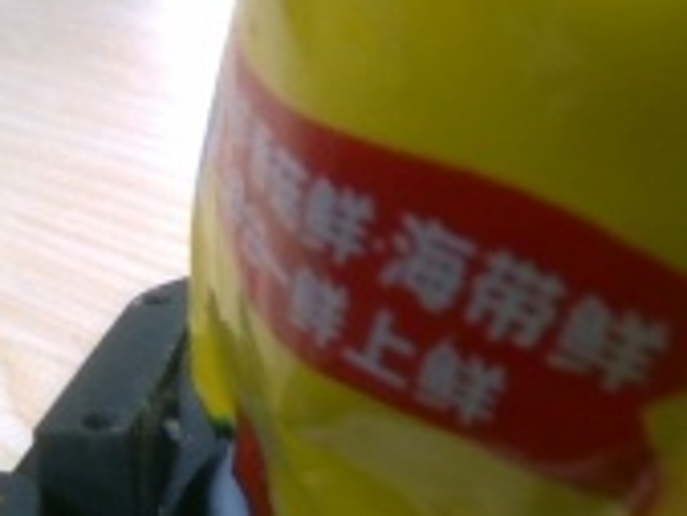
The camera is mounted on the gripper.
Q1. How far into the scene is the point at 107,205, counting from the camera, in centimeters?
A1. Around 30.4 cm.

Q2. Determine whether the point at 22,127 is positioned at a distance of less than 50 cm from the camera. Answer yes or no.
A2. Yes.

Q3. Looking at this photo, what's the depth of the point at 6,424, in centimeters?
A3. I'd say 21.2 cm.

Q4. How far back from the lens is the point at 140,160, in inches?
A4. Roughly 13.2 in from the viewpoint.

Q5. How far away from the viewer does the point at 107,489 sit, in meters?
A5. 0.067 m from the camera.

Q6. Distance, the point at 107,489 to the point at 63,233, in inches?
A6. Estimated: 9.2 in.

